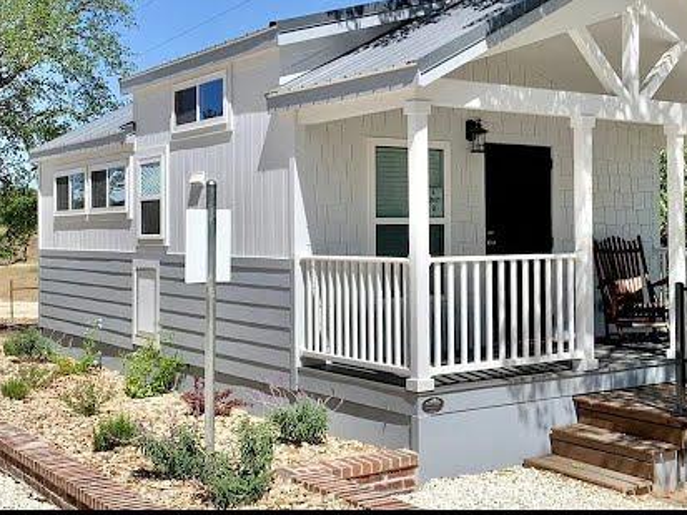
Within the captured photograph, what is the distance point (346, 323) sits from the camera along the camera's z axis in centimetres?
735

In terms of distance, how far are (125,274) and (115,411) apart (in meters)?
2.91

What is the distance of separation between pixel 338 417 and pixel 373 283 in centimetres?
114

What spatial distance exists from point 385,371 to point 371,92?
2.19m

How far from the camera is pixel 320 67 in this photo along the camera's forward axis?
316 inches

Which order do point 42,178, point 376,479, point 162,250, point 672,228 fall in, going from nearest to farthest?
point 376,479 → point 672,228 → point 162,250 → point 42,178

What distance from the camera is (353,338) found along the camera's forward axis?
7.31m

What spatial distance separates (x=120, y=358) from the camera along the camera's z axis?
11543mm

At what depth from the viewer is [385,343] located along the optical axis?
7.56 metres

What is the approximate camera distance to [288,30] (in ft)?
25.6

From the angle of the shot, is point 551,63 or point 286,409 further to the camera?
point 551,63

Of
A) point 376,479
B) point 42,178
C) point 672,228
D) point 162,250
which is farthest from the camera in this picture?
point 42,178

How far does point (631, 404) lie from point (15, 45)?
1371 cm

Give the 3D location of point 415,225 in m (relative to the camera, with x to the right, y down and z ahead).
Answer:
(0.52, -0.23, 6.49)

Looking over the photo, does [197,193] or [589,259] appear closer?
[589,259]

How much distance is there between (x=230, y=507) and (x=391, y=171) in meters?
3.89

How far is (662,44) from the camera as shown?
8383 mm

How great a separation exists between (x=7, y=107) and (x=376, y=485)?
14.1 m

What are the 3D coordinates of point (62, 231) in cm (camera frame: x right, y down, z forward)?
(-419, -40, 1387)

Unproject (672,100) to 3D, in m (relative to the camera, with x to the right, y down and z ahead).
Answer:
(3.55, -1.69, 9.45)

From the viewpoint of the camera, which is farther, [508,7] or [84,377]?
[84,377]

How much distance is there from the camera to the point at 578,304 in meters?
7.39

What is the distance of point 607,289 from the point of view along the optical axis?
29.3 ft
